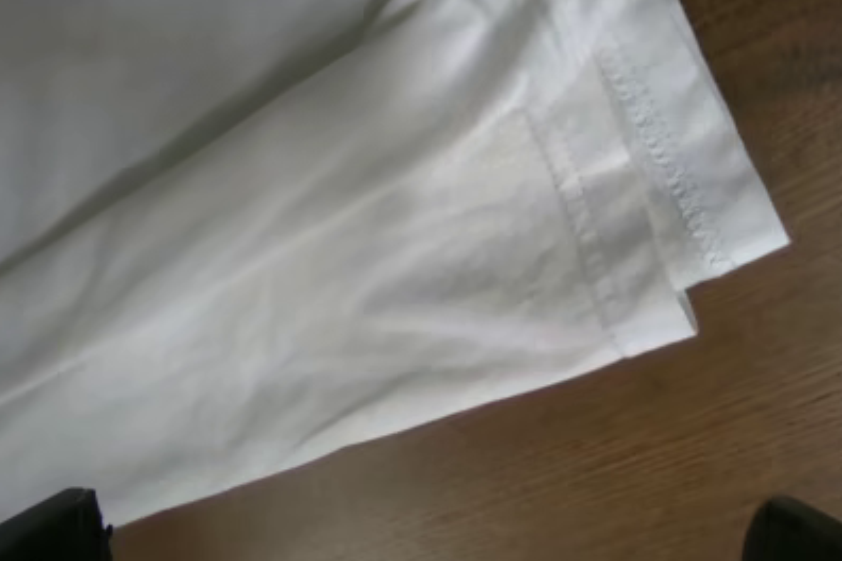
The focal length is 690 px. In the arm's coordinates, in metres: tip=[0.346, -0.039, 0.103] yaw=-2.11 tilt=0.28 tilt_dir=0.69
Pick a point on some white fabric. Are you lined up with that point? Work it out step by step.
White fabric: at (405, 249)
Spot straight below the gripper: (529, 275)
Error right in the image: about -0.038 m
Error up in the image: about 0.004 m
Image right, in the arm's axes = (cos(yaw), sin(yaw)) = (cos(-2.11), sin(-2.11)) = (-0.513, -0.858)
Image up, in the arm's axes = (-sin(yaw), cos(yaw)) = (0.858, -0.513)
Move = error right * image right + error up * image up = -0.038 * (-0.513, -0.858) + 0.004 * (0.858, -0.513) = (0.023, 0.031) m
Goal = tip + move = (0.346, -0.039) + (0.023, 0.031) = (0.369, -0.008) m
Length of the move = sqrt(0.023^2 + 0.031^2) = 0.039 m
Lined up (within 0.02 m)? 0.039 >= 0.02, so no
